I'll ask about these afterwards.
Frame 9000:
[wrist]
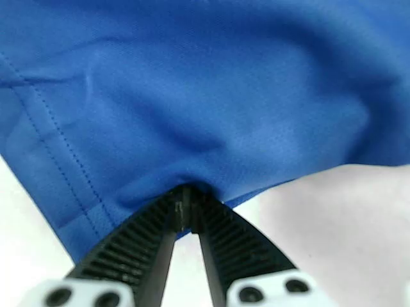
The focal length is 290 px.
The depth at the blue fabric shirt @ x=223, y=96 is 118 millimetres.
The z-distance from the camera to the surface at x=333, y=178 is 129 millimetres.
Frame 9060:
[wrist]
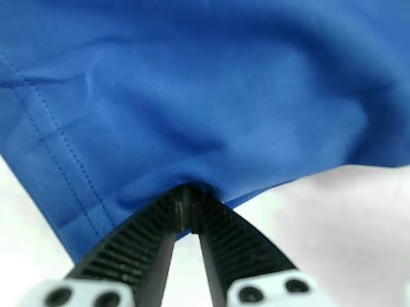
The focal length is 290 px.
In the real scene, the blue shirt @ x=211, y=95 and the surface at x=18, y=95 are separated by 80 millimetres, point to point.
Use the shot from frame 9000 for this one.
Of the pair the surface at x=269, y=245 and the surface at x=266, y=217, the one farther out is the surface at x=266, y=217.
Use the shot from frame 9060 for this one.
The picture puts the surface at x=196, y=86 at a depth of 117 millimetres.
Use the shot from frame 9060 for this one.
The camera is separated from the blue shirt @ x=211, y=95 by 118 millimetres.
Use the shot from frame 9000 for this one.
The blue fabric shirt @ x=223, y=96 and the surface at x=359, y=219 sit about 84 millimetres from each other.
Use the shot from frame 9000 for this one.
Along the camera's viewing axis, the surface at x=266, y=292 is 70 millimetres out.
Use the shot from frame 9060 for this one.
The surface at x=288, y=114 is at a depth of 118 millimetres.
